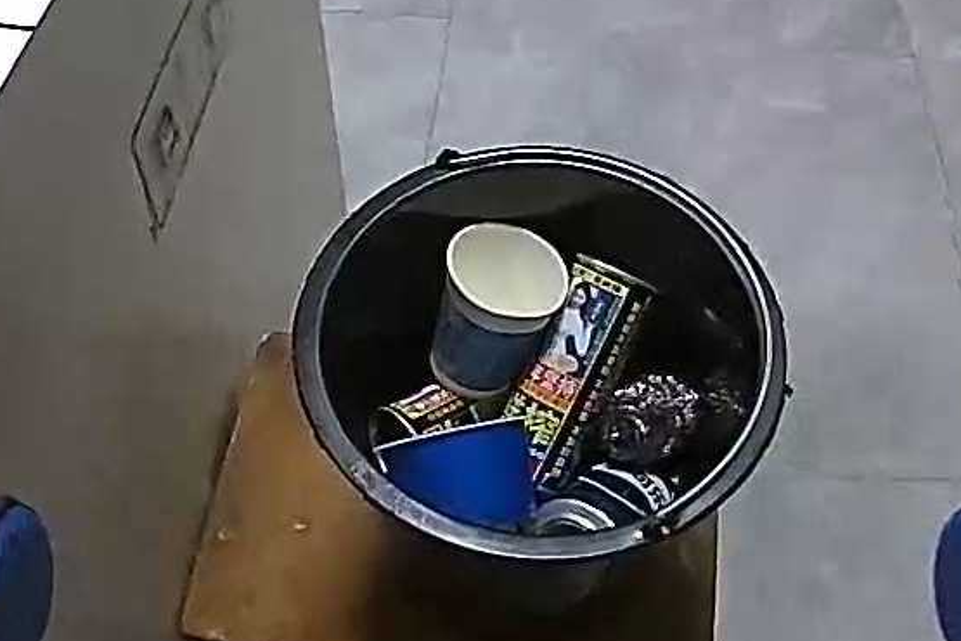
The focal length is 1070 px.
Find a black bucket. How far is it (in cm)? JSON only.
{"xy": [367, 305], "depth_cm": 58.5}
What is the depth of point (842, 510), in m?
1.164
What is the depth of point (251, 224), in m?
0.815
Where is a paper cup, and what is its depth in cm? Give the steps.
Position in the image: (501, 290)
Edge pixels: (442, 303), (551, 320)
Size in pixels = √((551 − 442)² + (320 − 303)²) = 110 px
Real size ≈ 6.1 cm
Depth = focal length × real size / size in pixels = 1070 × 6.1 / 110 = 59.3 cm
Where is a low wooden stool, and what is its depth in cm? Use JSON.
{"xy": [300, 579], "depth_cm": 67.7}
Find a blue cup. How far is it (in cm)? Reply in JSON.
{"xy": [473, 477], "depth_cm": 52.5}
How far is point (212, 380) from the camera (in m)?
0.724
